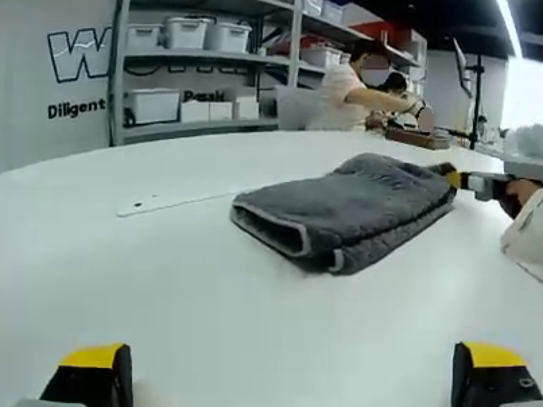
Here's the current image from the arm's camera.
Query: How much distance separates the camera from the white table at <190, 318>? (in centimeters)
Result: 16.7
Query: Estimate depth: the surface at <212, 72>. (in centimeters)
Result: 261.4
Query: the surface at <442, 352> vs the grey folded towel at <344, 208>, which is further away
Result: grey folded towel at <344, 208>
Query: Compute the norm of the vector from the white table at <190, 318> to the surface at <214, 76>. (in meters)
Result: 2.881
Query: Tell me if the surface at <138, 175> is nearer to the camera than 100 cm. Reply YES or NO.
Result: YES
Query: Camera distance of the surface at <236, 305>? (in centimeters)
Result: 18.2
